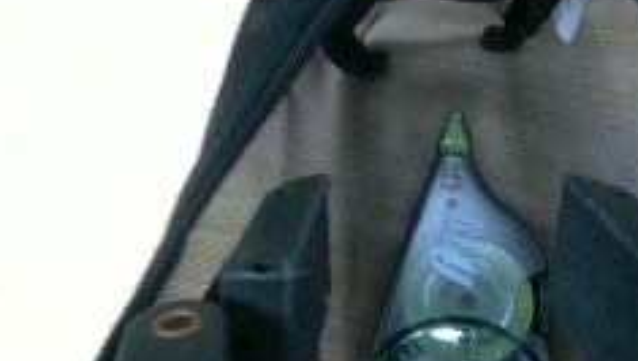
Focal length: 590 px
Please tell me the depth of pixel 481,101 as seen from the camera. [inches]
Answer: Around 6.7 in
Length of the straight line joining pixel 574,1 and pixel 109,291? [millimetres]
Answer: Around 147 mm
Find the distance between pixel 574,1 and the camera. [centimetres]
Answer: Around 14.0 cm
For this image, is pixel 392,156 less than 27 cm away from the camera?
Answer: Yes
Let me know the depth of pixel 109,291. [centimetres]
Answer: Around 17.3 cm
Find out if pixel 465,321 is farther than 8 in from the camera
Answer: No
